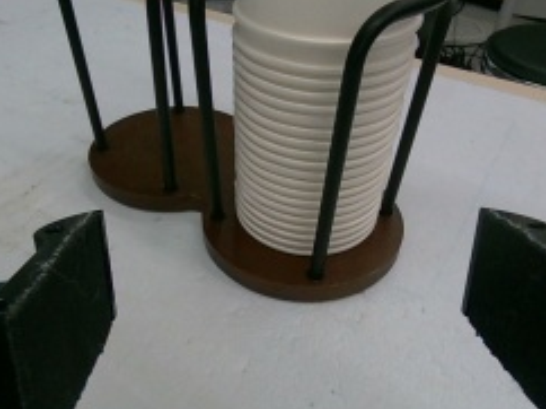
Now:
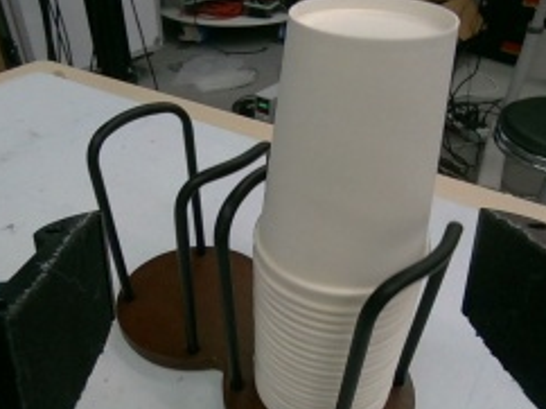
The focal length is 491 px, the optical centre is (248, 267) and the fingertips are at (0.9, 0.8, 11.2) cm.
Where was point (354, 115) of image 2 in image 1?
out of view
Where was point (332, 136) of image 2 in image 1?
out of view
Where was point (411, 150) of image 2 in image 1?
out of view
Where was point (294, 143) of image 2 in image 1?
out of view
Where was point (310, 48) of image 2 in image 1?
out of view
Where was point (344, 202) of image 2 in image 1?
out of view
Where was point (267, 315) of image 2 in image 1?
[246, 102]
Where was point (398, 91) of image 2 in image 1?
out of view
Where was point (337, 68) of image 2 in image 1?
out of view
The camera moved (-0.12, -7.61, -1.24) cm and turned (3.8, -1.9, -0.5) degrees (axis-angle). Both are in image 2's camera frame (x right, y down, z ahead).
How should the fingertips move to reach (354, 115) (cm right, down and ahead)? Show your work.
Same point in image 1: out of view, so can't triangulate
Depth ≈ 15.0 cm
Right of the camera = (x - centre x) × depth / focal length = (354 - 248) × 15.0 / 491 = 3.2 cm
Down from the camera = (y - centre y) × depth / focal length = (115 - 267) × 15.0 / 491 = -4.6 cm
From the fingertips = (right, down, depth) - fingertips = (3.2, -4.6, 15.0) - (0.9, 0.8, 11.2) = (2.3, -5.4, 3.8) cm
Would the fingertips close on that exact spot? no
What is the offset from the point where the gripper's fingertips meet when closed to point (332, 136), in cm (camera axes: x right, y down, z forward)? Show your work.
Same point in image 1: out of view, so can't triangulate
Depth ≈ 15.7 cm
Right of the camera = (x - centre x) × depth / focal length = (332 - 248) × 15.7 / 491 = 2.7 cm
Down from the camera = (y - centre y) × depth / focal length = (136 - 267) × 15.7 / 491 = -4.2 cm
From the fingertips = (right, down, depth) - fingertips = (2.7, -4.2, 15.7) - (0.9, 0.8, 11.2) = (1.8, -5.0, 4.5) cm
Would the fingertips close on that exact spot? no
